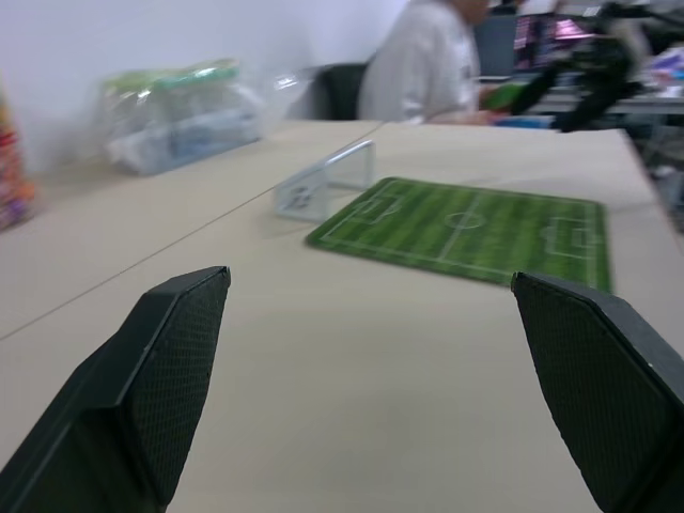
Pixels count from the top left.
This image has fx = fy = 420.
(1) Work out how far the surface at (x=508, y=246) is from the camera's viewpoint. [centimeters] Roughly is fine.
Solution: Around 34 centimeters.
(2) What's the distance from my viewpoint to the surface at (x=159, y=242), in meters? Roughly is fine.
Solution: About 0.39 meters from the camera.
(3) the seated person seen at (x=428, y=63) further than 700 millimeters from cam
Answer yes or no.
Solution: Yes.
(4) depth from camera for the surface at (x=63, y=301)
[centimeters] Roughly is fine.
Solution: Estimated at 31 centimeters.
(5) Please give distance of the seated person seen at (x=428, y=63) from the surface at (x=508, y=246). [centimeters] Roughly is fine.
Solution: Looks like 94 centimeters.
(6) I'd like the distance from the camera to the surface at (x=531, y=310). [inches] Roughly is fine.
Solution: Depth: 4 inches.
